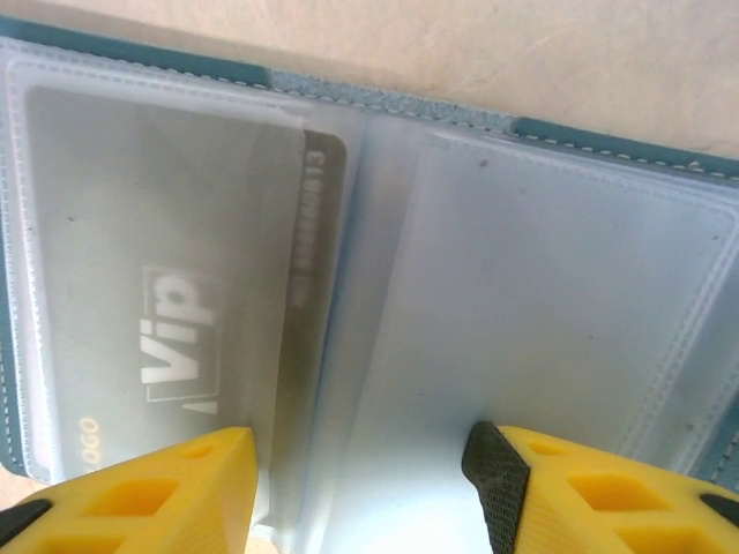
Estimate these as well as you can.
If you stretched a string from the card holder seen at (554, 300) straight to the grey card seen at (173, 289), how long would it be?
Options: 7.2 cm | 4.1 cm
7.2 cm
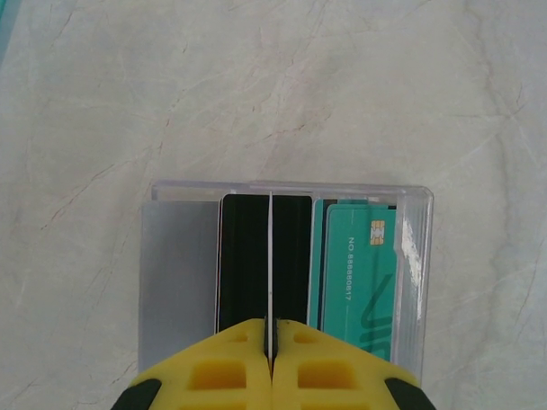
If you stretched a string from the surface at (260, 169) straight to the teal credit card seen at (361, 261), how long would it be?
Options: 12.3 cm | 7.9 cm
7.9 cm
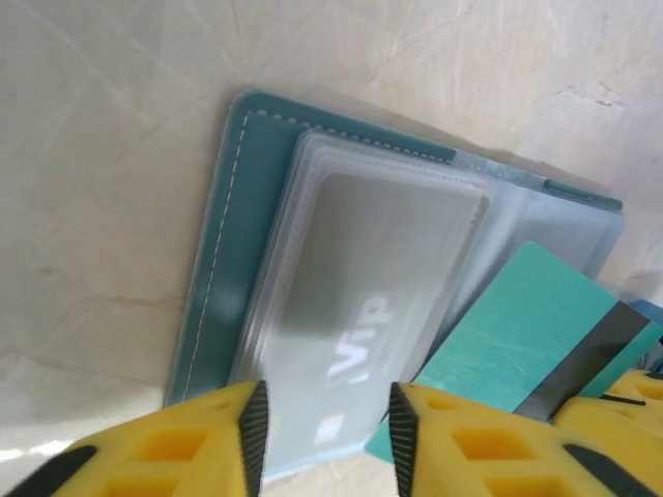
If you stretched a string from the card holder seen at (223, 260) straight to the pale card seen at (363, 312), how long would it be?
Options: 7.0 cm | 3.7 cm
3.7 cm
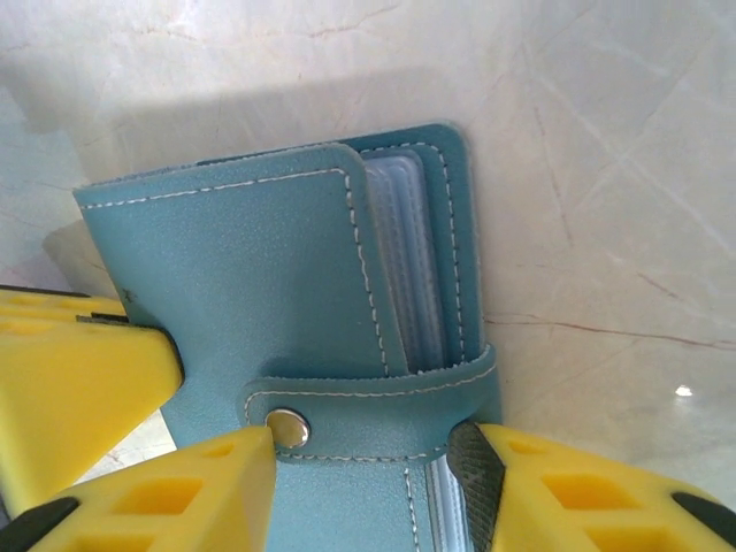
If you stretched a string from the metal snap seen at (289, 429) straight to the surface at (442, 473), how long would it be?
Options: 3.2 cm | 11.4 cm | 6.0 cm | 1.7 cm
3.2 cm
